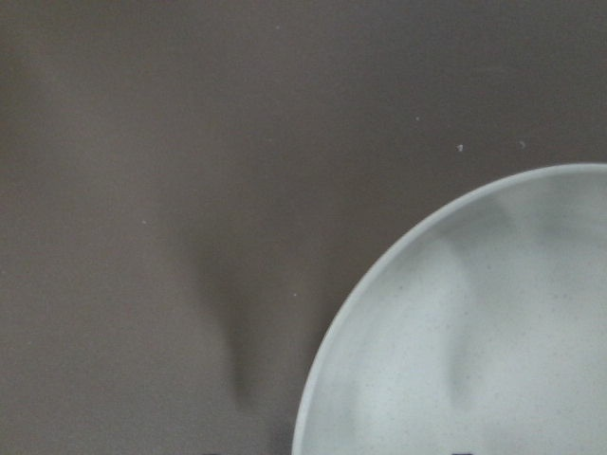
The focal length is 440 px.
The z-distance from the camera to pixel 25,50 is 15.2 centimetres.
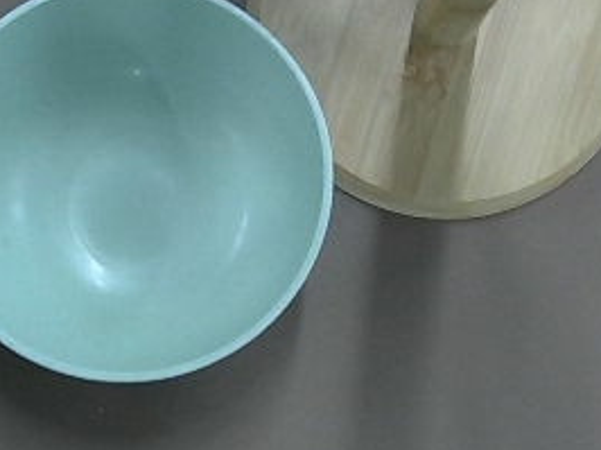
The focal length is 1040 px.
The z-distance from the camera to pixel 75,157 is 38.0 centimetres.
